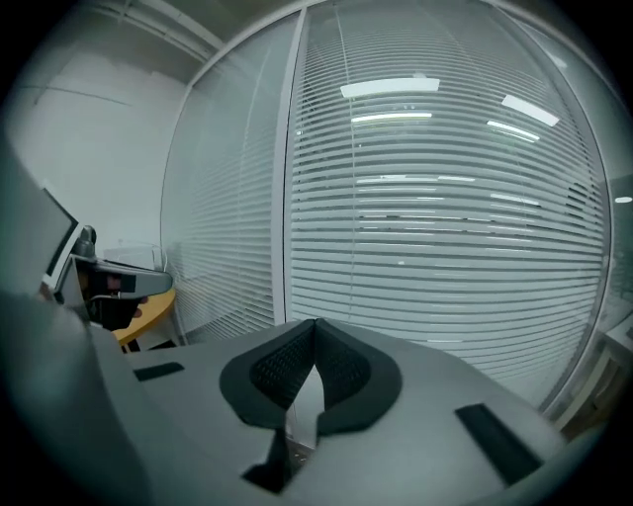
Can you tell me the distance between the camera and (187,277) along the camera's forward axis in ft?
1.872

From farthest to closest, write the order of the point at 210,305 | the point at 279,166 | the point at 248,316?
1. the point at 210,305
2. the point at 248,316
3. the point at 279,166

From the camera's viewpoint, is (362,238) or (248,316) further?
(248,316)

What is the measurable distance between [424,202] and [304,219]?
23.6 centimetres

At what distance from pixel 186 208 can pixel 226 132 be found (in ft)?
1.246

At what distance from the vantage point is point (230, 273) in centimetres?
42.4

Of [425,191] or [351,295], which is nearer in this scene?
[425,191]

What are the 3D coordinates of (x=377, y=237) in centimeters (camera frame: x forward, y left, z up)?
(25.9, -10.7, 2.5)

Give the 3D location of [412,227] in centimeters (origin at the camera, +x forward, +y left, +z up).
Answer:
(23.2, -16.4, 4.1)

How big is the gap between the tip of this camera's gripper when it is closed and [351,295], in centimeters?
19.7

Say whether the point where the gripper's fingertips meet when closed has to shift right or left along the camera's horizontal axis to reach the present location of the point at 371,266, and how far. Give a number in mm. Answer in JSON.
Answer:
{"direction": "right", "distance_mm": 106}

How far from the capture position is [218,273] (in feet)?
1.493

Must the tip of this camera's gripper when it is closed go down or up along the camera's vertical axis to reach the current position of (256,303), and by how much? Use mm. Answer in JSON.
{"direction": "down", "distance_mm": 93}

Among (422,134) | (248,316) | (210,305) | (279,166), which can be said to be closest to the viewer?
(422,134)

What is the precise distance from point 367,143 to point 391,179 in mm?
89

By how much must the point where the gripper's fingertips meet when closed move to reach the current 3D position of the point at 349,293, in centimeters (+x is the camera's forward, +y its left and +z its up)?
(18.0, -7.0, -2.9)

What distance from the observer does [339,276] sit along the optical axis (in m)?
0.292

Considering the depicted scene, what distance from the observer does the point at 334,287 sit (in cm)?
29.8

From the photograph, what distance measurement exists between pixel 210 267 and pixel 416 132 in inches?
27.49

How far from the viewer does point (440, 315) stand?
21.7 cm

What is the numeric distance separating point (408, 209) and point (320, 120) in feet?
0.923

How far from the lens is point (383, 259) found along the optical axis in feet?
0.843

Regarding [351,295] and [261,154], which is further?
[261,154]

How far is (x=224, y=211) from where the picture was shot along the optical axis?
16.66 inches

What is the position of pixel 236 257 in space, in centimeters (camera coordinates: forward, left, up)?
(40.7, 23.8, -1.8)

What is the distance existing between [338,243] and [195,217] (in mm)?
599

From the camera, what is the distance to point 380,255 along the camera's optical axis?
25.9 centimetres
